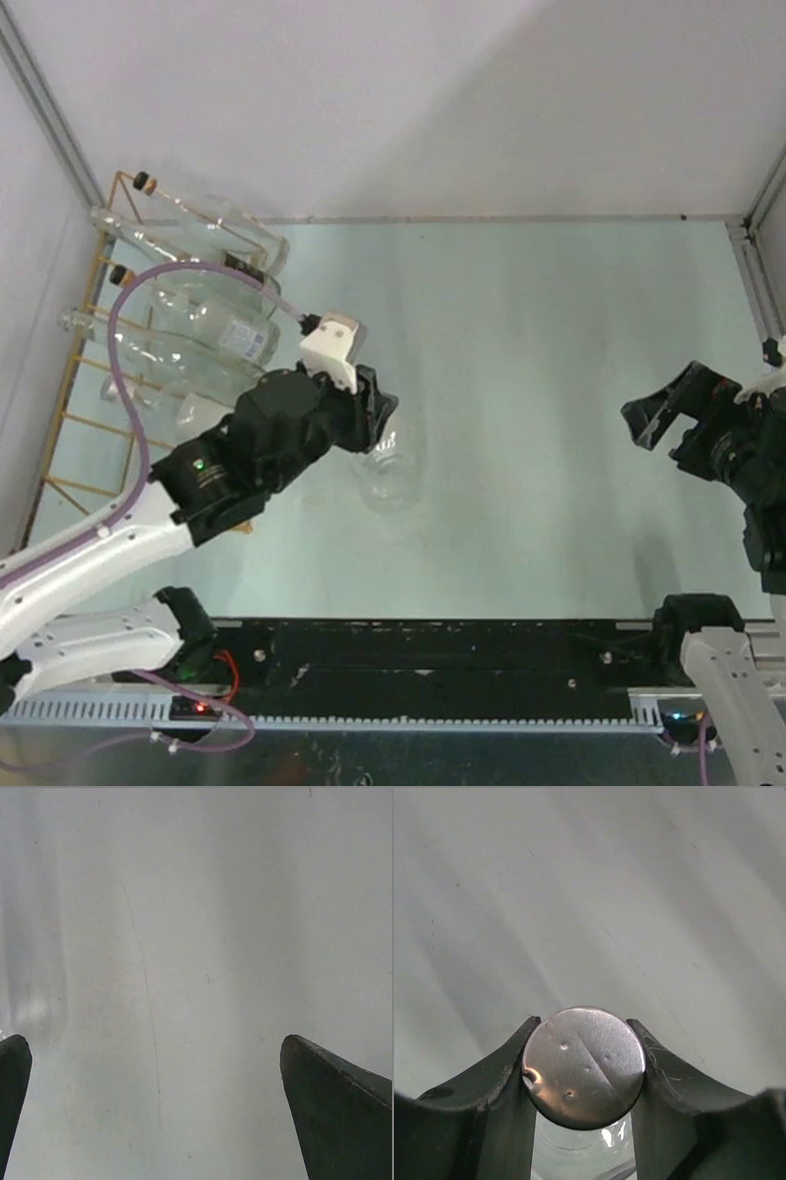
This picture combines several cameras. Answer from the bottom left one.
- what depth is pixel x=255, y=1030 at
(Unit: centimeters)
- Approx. 38 centimeters.
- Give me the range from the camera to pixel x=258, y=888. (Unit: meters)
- Approx. 0.39 meters.
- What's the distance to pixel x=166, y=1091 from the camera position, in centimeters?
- Approx. 41 centimeters.
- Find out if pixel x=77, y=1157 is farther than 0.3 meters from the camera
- Yes.
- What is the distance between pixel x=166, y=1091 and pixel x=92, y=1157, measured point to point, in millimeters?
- Approx. 116 millimeters.
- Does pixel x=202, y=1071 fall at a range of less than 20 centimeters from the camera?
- No.
